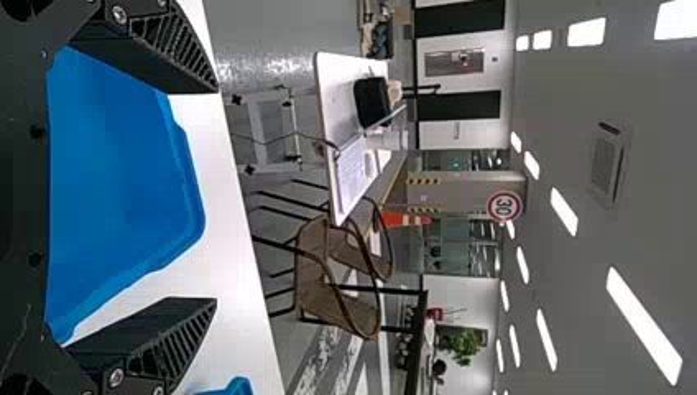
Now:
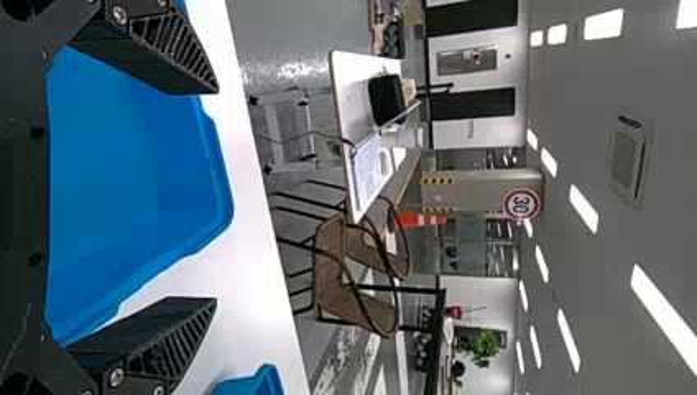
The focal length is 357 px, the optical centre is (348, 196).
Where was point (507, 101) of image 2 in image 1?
[492, 103]
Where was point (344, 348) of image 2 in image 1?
[326, 347]
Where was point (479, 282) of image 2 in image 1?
[461, 282]
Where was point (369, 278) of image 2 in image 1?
[352, 279]
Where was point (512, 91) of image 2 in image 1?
[497, 94]
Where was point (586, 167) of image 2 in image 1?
[567, 171]
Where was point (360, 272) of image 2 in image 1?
[343, 273]
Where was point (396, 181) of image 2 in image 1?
[381, 182]
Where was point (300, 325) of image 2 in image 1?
[280, 327]
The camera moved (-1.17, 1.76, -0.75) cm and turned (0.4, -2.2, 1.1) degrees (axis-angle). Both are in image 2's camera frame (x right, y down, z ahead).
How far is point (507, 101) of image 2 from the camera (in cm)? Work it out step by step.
Same point in image 1: (492, 103)
Lens distortion: small
Corrected for the turn = (492, 103) rotated by (-0.4, 2.2, -1.1) degrees = (506, 101)
Shift in x = 506 - 507 = -1 px, too small to triangulate
Depth by eye ~ 872.3 cm
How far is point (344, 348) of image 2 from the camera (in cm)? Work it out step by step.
Same point in image 1: (326, 347)
Lens distortion: small
Corrected for the turn = (326, 347) rotated by (-0.4, 2.2, -1.1) degrees = (343, 350)
Shift in y = 350 - 348 = 2 px, too small to triangulate
Depth by eye ~ 325.3 cm
